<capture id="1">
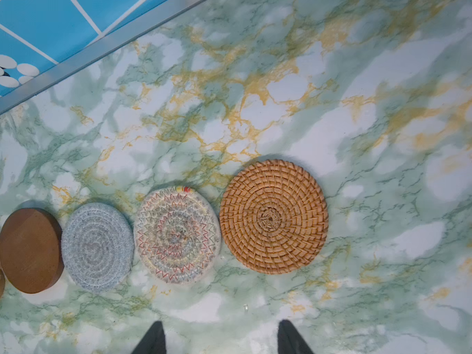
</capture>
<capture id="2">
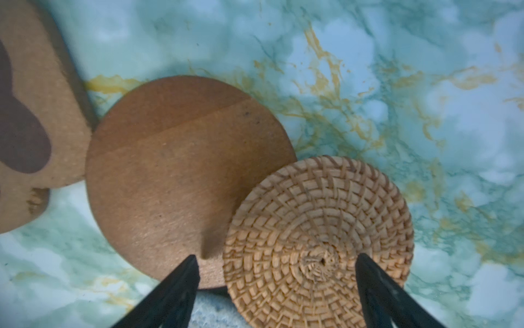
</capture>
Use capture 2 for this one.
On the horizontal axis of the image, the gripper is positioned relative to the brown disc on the right.
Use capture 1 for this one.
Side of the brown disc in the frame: left.
